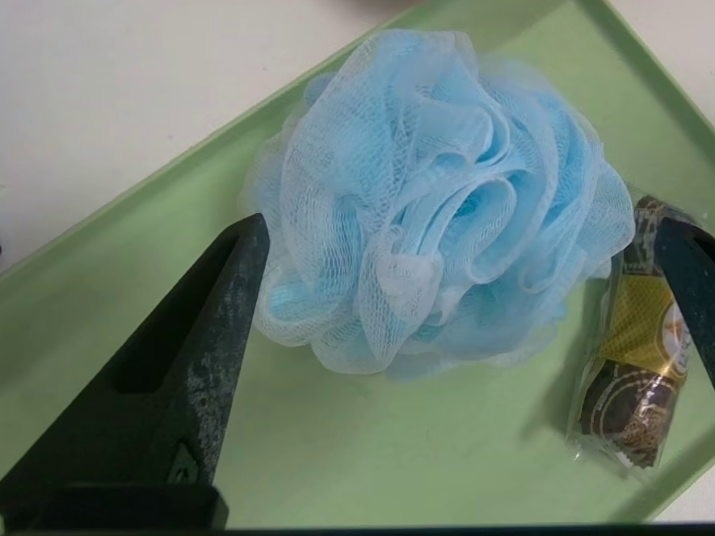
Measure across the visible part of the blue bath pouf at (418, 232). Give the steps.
Real size ≈ 12.6 cm
Edge pixels: (322, 364), (535, 72)
Size in pixels = √((535 − 322)² + (364 − 72)²) = 361 px
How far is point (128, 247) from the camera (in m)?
0.25
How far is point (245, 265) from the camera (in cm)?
10.4
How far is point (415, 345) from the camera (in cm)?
16.4
